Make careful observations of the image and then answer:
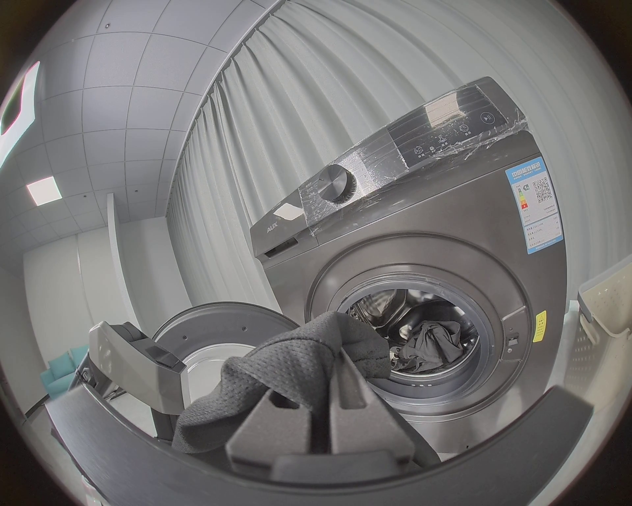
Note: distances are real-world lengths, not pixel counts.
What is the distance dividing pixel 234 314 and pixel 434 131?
469 mm

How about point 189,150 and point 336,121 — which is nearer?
point 336,121

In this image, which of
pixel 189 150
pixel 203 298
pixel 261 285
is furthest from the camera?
pixel 203 298

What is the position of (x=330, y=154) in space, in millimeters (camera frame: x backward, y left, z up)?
(-801, -71, 501)

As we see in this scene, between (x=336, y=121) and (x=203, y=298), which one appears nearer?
(x=336, y=121)

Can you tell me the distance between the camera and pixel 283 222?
0.368 m

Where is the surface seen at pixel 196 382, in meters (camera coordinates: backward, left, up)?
(-0.261, 0.256, -0.277)

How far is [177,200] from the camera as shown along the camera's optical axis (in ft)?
8.322

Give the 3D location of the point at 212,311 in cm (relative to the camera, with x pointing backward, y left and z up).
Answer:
(-31.5, 21.8, -12.3)

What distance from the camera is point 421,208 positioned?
0.210 m

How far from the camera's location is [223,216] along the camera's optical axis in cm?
149.0

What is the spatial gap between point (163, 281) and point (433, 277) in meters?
4.378

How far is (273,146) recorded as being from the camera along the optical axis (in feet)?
3.303

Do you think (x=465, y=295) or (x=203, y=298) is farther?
(x=203, y=298)

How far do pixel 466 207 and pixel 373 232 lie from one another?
0.140m

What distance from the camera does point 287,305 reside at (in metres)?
0.446

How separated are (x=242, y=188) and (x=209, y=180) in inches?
28.15

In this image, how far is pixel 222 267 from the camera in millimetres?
1718

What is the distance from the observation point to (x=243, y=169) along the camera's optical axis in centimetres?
119.9

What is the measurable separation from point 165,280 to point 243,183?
3.355m

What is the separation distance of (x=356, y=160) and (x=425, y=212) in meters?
0.131

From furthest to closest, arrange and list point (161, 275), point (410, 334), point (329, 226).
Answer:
point (161, 275) > point (410, 334) > point (329, 226)

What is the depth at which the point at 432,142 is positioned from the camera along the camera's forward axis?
17.4 cm
